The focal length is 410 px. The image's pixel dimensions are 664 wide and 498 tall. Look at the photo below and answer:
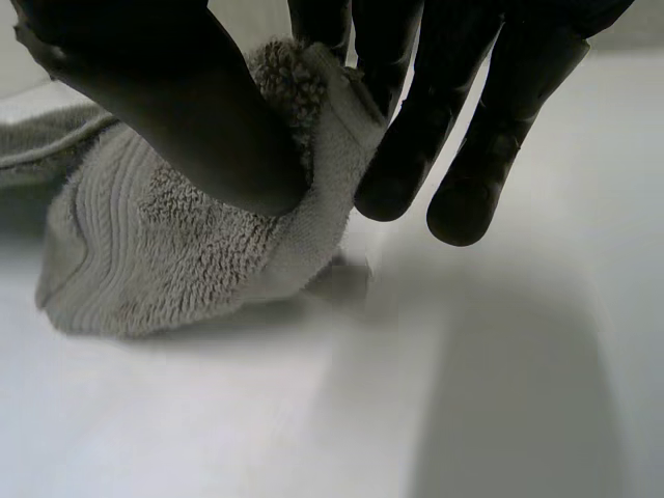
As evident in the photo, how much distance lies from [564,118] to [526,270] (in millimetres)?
227

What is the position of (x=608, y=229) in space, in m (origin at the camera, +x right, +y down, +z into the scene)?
(0.163, -0.009, 0.235)

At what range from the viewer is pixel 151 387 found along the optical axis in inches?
7.09

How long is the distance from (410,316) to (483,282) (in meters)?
0.045

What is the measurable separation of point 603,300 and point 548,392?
65mm

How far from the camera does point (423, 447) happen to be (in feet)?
0.487

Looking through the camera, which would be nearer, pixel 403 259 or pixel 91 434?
pixel 91 434

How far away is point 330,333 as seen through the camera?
0.195 meters

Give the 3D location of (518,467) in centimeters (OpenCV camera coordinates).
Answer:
(6.6, 7.7, 14.1)

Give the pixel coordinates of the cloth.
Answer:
[177,248]

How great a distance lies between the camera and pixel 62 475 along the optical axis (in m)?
0.154

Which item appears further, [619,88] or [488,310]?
[619,88]

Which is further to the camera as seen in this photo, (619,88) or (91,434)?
(619,88)

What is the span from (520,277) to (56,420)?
0.227 m

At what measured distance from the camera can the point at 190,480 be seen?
147 mm

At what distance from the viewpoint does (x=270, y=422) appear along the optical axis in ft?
0.530

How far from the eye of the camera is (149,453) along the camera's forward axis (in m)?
0.157

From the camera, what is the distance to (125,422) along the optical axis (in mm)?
169
